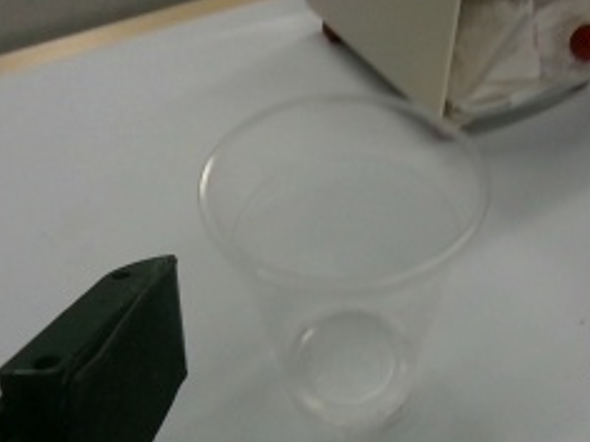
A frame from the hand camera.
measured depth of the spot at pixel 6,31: 185.3 centimeters
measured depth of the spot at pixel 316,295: 12.0 centimeters
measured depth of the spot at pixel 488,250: 23.0 centimeters
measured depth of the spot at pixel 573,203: 24.6 centimeters
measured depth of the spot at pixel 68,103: 33.6 centimeters
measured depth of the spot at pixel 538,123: 28.9 centimeters
